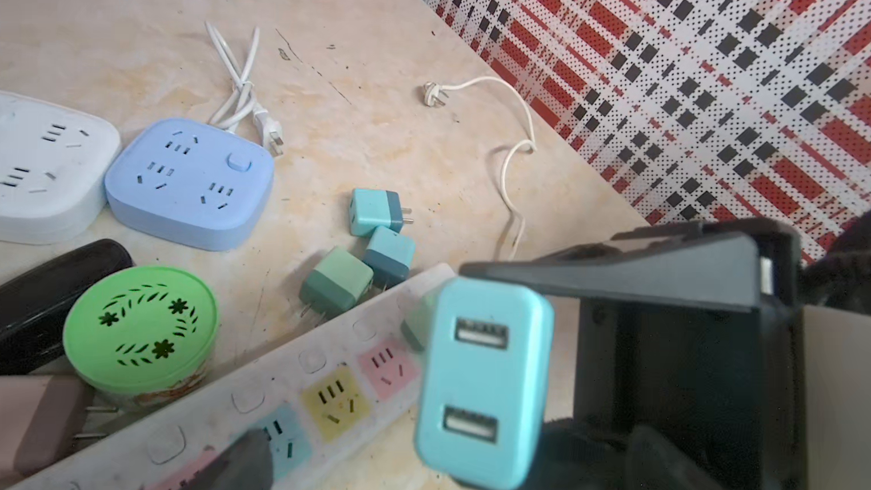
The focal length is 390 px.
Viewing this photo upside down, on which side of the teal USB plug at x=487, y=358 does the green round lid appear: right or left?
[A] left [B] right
[B]
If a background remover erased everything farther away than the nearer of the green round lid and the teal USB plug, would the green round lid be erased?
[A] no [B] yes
[B]
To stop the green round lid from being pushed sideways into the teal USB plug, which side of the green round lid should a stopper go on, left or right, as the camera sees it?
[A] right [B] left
[A]
